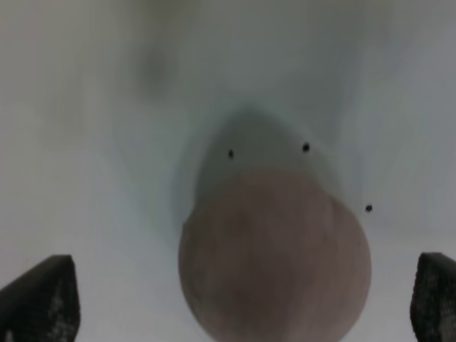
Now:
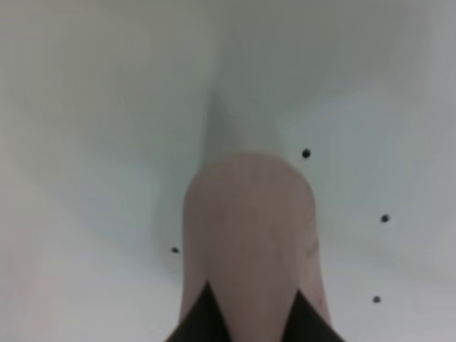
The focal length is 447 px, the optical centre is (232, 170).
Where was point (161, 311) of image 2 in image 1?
[169, 270]
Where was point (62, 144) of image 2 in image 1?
[98, 118]
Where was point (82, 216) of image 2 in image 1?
[109, 182]
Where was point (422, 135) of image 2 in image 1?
[399, 133]
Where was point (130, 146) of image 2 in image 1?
[155, 124]
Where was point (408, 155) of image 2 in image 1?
[387, 149]
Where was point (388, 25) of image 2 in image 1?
[377, 39]
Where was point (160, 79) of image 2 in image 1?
[186, 70]
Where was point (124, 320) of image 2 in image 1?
[136, 275]
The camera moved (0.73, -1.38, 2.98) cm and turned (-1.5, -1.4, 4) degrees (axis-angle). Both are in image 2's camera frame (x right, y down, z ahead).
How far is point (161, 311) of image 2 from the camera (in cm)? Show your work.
Same point in image 1: (169, 270)
Lens distortion: small
Corrected for the turn = (169, 270) rotated by (1.5, 1.4, -4) degrees = (187, 261)
Shift in y = 261 - 311 = -50 px
Pixels from centre = 261 - 170 = 91 px
Depth = (focal length × move down - pixels from centre × move ahead) / shift = (447 × (-1.38) - 91 × 2.98) / (-50) = (-616.86 - 271.18) / (-50) = -888.04 / (-50) = 17.8 cm
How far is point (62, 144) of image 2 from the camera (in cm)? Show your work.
Same point in image 1: (98, 118)
Lens distortion: small
Corrected for the turn = (98, 118) rotated by (1.5, 1.4, -4) degrees = (106, 116)
Shift in x = 106 - 62 = 44 px
Pixels from centre = 106 - 232 = -126 px
Depth = (focal length × move right - pixels from centre × move ahead) / shift = (447 × 0.73 - (-126) × 2.98) / 44 = (326.31 - (-375.48)) / 44 = 701.79 / 44 = 15.9 cm
